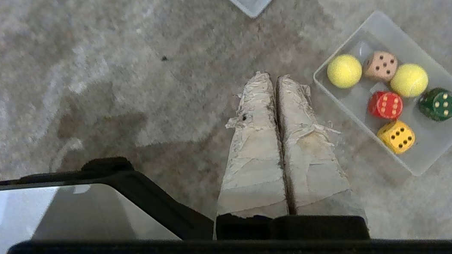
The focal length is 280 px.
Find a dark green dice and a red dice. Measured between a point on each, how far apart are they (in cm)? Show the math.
Dark green dice: at (438, 102), depth ≈ 50.4 cm
Red dice: at (385, 106), depth ≈ 51.5 cm
Offset across the image ≈ 9.5 cm
Depth offset = 51.5 - 50.4 = 1.1 cm
Distance = √(offset across the image² + depth offset²) = √(9.5² + 1.1²) = 9.6 cm
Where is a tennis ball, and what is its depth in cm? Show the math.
Location: (345, 66)
Edge pixels: (334, 57), (354, 84)
Apparent span = √((354 - 334)² + (84 - 57)²) = 34 px
Actual span ≈ 6.3 cm
Distance from the camera = focal length · actual span / apparent span = 280 · 6.3 / 34 = 51.9 cm
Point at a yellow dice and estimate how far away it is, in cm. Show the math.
Location: (396, 135)
Edge pixels: (387, 146), (407, 125)
Apparent span = √((407 - 387)² + (146 - 125)²) = 29 px
Actual span ≈ 5.2 cm
Distance from the camera = focal length · actual span / apparent span = 280 · 5.2 / 29 = 50.2 cm
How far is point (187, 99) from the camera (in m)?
0.599
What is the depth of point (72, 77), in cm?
62.4
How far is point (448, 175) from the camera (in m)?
0.548
